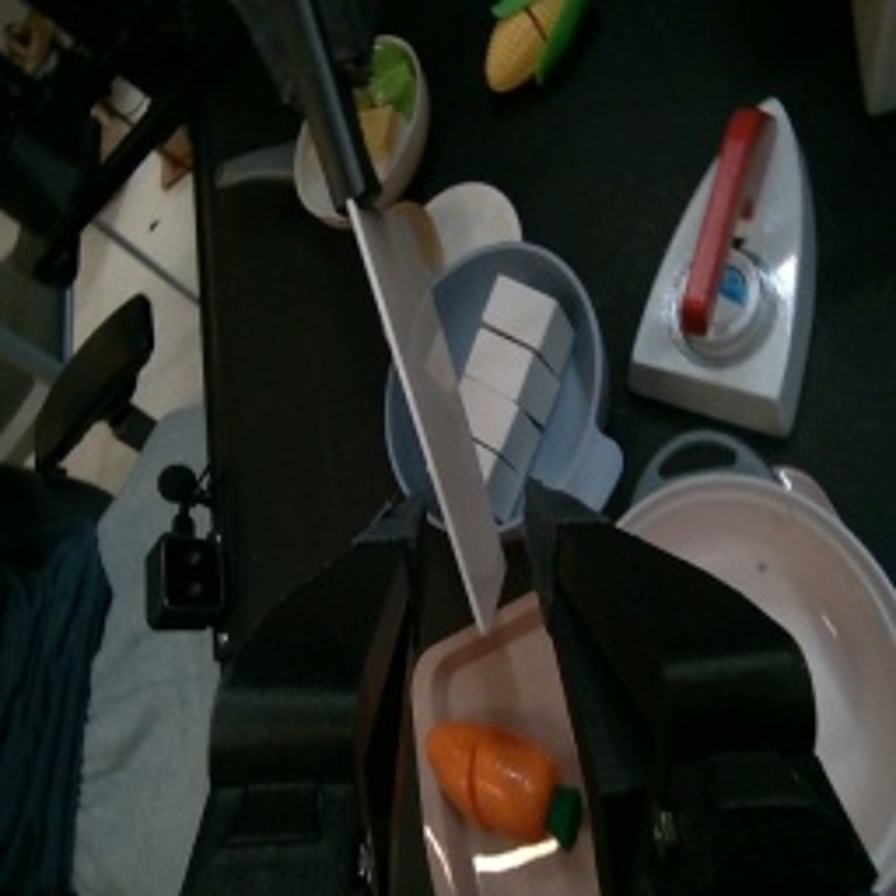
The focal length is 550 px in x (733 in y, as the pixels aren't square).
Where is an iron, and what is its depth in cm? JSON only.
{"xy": [719, 246], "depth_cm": 21.1}
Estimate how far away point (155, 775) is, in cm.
51.9
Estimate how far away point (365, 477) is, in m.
0.355
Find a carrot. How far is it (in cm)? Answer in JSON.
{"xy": [488, 771], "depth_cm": 25.1}
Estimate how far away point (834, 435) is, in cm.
23.7
